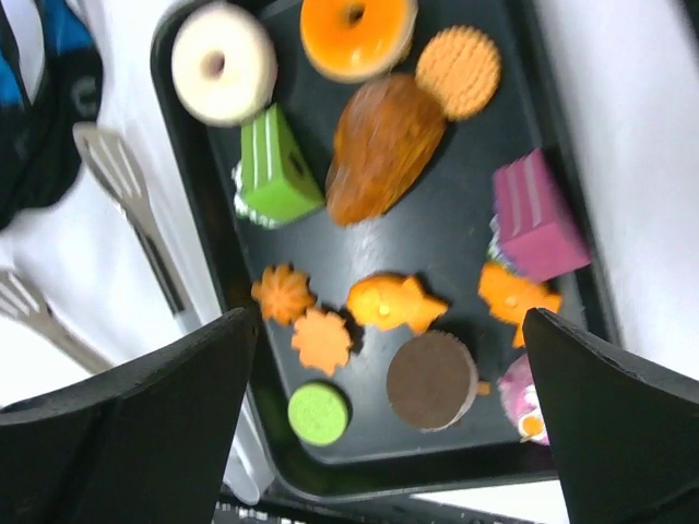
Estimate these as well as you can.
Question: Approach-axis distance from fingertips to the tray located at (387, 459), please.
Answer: 20 mm

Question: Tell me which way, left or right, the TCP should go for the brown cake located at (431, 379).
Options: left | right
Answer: right

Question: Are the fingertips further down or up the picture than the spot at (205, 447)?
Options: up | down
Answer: up

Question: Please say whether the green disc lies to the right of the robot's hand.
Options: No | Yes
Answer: No

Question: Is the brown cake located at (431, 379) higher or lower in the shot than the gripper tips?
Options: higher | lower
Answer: lower

